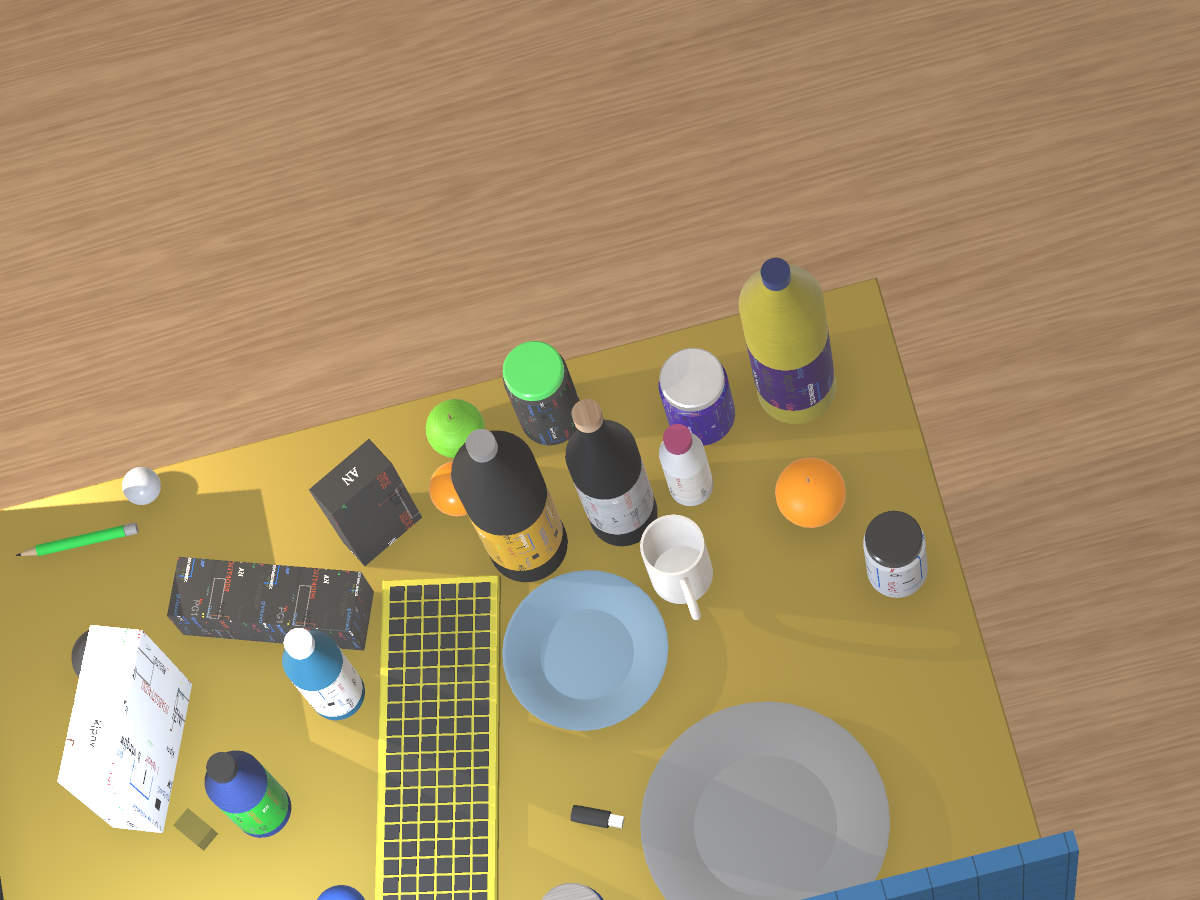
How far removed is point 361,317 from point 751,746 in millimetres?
1180

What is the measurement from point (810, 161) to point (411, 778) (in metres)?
1.284

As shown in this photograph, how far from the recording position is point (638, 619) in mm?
3132

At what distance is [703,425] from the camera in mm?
3146

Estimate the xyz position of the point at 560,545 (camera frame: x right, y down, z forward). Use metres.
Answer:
(-0.043, 0.104, 3.148)

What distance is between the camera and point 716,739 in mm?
3072

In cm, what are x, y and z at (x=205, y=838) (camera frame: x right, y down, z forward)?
(-42.1, 41.4, 309.8)

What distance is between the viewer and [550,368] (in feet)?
10.189

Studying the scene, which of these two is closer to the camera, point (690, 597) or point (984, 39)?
point (690, 597)

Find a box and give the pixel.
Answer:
[366, 502]

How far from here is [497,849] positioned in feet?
10.049

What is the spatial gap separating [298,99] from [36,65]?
1.320ft

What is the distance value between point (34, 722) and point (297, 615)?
328 mm

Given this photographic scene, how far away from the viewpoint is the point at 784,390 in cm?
311.1

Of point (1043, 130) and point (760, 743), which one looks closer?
point (760, 743)

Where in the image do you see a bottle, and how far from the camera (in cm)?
[685,466], 308.1 cm

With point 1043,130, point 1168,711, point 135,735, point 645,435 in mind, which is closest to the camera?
point 135,735

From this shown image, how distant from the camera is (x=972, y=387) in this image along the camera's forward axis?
3865 mm

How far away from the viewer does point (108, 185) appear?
4148mm
